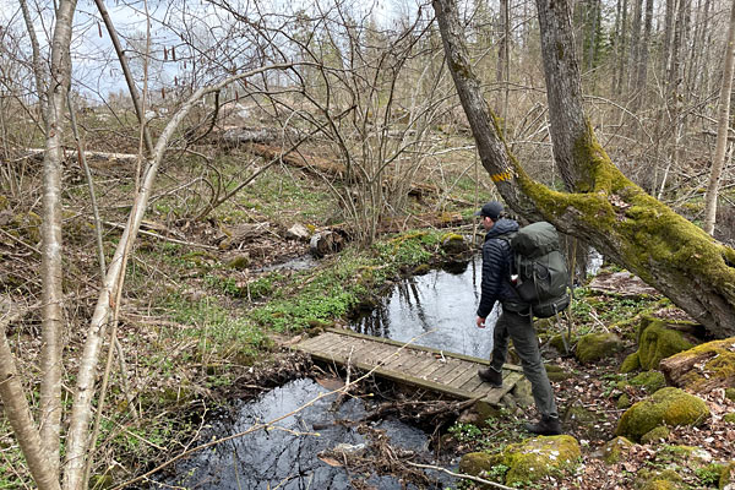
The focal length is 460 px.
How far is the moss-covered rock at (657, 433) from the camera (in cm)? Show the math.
Edges: (641, 440), (670, 430)
True size ≈ 24.3 cm
Size in the image = √((670 − 641)² + (440 − 430)²) = 31 px
Depth = focal length × true size ÷ size in the image = 460 × 24.3 ÷ 31 = 360.6 cm
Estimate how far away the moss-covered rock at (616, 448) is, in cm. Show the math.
Edges: (626, 438), (606, 462)
True size ≈ 24.3 cm
Size in the image = √((626 − 606)² + (462 − 438)²) = 31 px
Depth = focal length × true size ÷ size in the image = 460 × 24.3 ÷ 31 = 360.6 cm
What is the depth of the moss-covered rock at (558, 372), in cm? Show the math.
Edges: (546, 371), (573, 374)
True size ≈ 33.9 cm
Size in the image = √((573 − 546)² + (374 − 371)²) = 27 px
Depth = focal length × true size ÷ size in the image = 460 × 33.9 ÷ 27 = 577.6 cm
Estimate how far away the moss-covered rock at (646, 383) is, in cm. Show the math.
Edges: (630, 382), (666, 382)
True size ≈ 37.8 cm
Size in the image = 666 − 630 = 36 px
Depth = focal length × true size ÷ size in the image = 460 × 37.8 ÷ 36 = 483.0 cm
